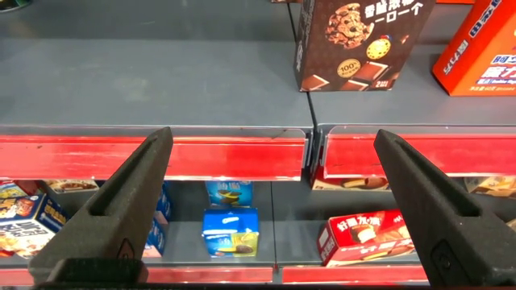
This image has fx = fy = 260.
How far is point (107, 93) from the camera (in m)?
0.244
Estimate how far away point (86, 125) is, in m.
0.218
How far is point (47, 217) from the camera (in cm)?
45.6
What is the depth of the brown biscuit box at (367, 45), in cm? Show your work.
Physical size ~ 9.3 cm
Edge pixels: (297, 45), (413, 45)
Size in pixels = 413 - 297 = 116 px
Distance from the camera = focal length * physical size / size in pixels = 260 * 9.3 / 116 = 20.8 cm
